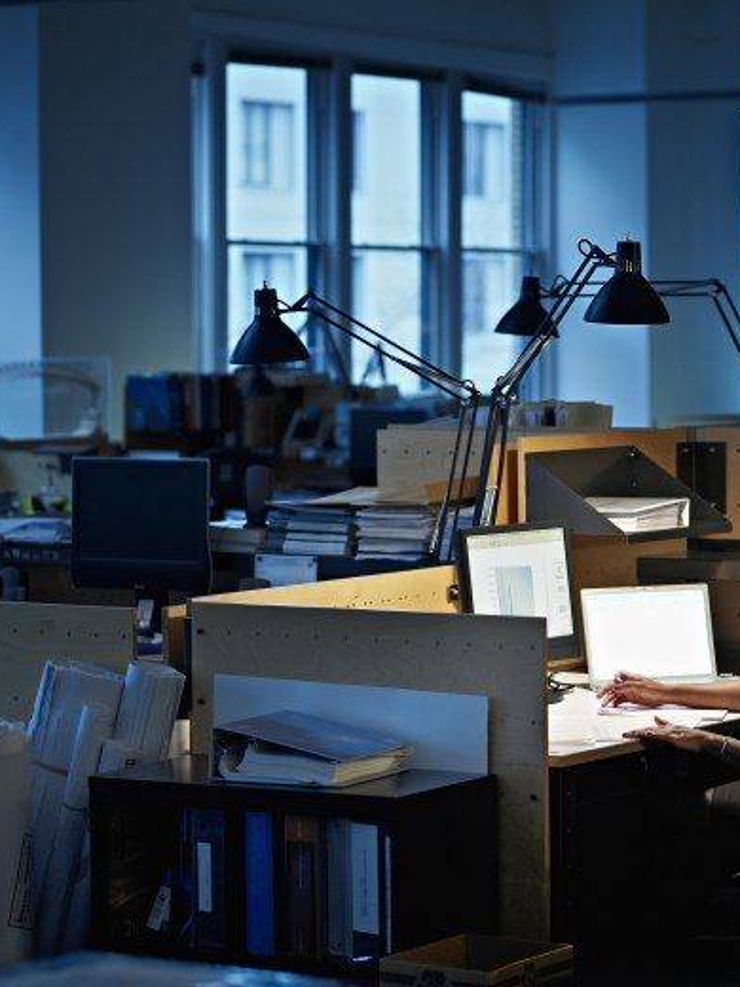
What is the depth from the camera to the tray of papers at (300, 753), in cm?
360.9
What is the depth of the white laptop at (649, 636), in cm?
490.2
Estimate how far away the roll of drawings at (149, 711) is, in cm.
385.7
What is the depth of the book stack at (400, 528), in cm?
501.6
